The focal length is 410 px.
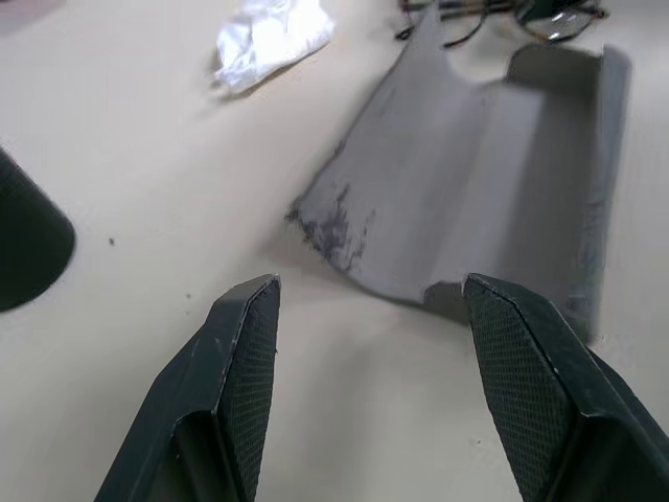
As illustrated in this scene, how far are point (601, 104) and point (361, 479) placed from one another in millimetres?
169

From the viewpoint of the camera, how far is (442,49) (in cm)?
22.7

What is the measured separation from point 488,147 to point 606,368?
158 millimetres

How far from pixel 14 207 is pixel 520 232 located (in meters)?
0.21

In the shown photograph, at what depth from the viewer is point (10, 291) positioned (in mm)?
188

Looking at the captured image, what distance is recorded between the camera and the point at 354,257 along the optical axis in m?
0.17

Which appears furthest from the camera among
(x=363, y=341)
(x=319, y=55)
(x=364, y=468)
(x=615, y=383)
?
(x=319, y=55)

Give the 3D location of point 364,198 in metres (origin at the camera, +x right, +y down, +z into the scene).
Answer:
(0.012, -0.024, 0.181)

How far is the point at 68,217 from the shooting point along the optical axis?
0.726 feet

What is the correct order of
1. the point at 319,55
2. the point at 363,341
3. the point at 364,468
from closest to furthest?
the point at 364,468 < the point at 363,341 < the point at 319,55

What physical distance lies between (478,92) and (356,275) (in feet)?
0.44

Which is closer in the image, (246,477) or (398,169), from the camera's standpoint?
(246,477)

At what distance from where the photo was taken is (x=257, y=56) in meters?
0.26

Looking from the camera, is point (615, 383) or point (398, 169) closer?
point (615, 383)

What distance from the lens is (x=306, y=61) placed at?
0.27 meters

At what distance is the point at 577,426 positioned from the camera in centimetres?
5.9

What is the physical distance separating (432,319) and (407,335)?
0.039 ft

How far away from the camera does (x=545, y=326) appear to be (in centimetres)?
7.2

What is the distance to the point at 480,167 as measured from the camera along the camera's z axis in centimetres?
19.6

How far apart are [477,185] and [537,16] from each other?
15.4cm

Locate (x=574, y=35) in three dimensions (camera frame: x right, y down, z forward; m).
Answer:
(0.143, -0.131, 0.245)

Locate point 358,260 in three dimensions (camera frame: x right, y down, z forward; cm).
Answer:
(0.9, 0.3, 17.3)

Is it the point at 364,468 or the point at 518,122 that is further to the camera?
the point at 518,122
